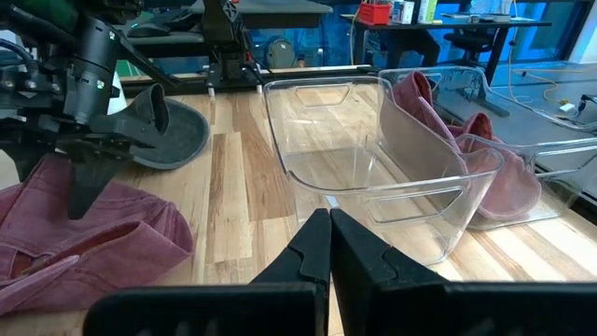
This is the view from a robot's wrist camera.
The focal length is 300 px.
Which way, up or down in the wrist camera picture, should the jaws move so they point straight at the pink cloth at 69,259?
down
The pink cloth at 69,259 sideways from the fingers: how far? Round it.
left: 18 centimetres
how far forward along the gripper's pointing direction is the pink cloth at 69,259 relative to the finger tips
Round it.
8 centimetres
